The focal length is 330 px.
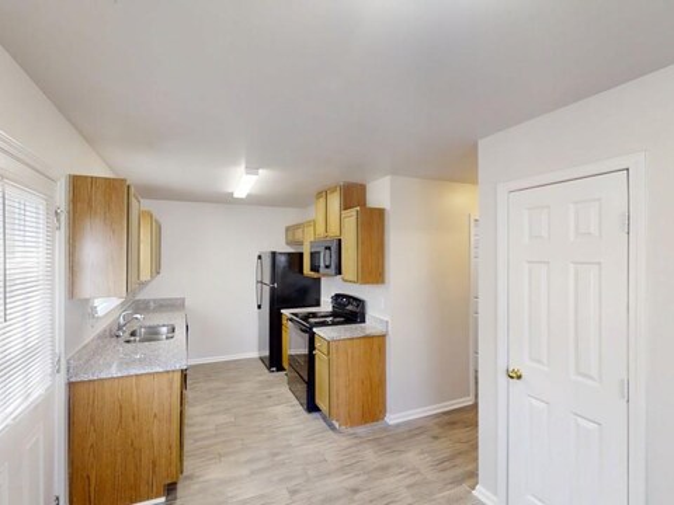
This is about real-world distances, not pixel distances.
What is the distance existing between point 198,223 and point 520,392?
4611mm

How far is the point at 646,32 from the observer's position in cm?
125

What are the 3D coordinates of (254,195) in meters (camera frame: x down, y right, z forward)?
(-0.76, -1.11, 4.46)

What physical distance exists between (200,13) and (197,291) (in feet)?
14.9

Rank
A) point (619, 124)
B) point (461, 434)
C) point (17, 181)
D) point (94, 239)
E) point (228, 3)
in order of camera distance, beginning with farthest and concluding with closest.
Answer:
point (461, 434)
point (94, 239)
point (619, 124)
point (17, 181)
point (228, 3)

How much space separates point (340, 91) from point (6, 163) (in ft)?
4.77

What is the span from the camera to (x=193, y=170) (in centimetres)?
311

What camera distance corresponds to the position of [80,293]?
194 centimetres

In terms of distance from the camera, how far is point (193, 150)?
8.30ft

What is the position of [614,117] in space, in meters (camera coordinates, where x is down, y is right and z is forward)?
(-0.65, 1.33, 1.66)

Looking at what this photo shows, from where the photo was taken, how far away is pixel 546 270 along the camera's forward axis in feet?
6.37

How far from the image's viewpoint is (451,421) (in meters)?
3.41

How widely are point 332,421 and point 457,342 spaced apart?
1.56 m

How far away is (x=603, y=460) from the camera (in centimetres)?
169

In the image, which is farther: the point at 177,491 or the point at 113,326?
the point at 113,326

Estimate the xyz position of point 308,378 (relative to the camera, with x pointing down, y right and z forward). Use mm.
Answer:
(1342, -315, 3561)

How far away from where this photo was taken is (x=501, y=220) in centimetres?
219

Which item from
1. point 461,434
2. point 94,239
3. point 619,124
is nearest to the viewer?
point 619,124

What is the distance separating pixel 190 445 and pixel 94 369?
4.24ft

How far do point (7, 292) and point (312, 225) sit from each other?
11.0ft

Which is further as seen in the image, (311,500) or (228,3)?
(311,500)

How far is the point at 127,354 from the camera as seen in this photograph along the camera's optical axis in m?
2.36

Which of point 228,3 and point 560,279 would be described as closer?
point 228,3
